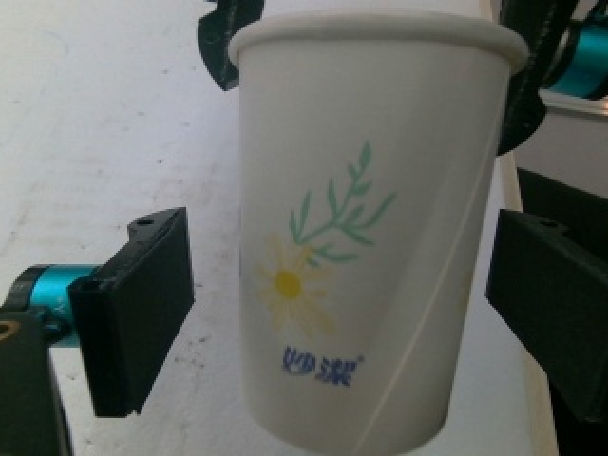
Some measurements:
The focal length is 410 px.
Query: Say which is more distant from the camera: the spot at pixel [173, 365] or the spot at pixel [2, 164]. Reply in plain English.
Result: In this photo, of the spot at pixel [173, 365] and the spot at pixel [2, 164], the more distant one is the spot at pixel [2, 164].
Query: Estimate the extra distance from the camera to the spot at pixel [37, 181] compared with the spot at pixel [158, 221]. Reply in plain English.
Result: The depth gap between the spot at pixel [158, 221] and the farther spot at pixel [37, 181] is 140 millimeters.
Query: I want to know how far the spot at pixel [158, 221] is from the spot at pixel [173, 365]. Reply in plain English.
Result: The spot at pixel [158, 221] and the spot at pixel [173, 365] sit about 108 millimeters from each other.
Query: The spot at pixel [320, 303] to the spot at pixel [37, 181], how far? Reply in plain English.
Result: The distance from the spot at pixel [320, 303] to the spot at pixel [37, 181] is 230 millimeters.
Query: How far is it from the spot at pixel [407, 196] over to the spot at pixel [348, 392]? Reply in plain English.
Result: The actual distance between the spot at pixel [407, 196] and the spot at pixel [348, 392] is close to 42 millimeters.
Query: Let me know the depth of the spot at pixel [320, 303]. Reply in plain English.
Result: The range from the camera to the spot at pixel [320, 303] is 80 millimeters.
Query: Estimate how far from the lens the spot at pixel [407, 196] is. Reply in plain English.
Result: The photo places the spot at pixel [407, 196] at a depth of 67 millimeters.
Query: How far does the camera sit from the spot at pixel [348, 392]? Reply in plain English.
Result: From the lens, the spot at pixel [348, 392] is about 83 millimeters away.
